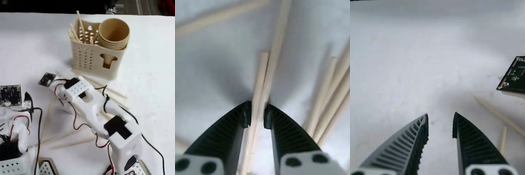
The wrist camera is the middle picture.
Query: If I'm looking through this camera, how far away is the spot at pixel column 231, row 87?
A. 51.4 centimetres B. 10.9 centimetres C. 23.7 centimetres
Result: B
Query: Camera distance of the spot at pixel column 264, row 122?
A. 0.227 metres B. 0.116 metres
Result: B
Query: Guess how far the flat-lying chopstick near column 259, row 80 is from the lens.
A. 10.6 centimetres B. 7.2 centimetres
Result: A
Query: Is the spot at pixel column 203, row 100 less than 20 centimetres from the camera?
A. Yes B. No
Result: A
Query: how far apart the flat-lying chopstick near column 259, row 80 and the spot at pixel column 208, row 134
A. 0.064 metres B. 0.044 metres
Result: B
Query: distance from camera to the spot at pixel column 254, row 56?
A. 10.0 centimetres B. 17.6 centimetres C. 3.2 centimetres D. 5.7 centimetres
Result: A
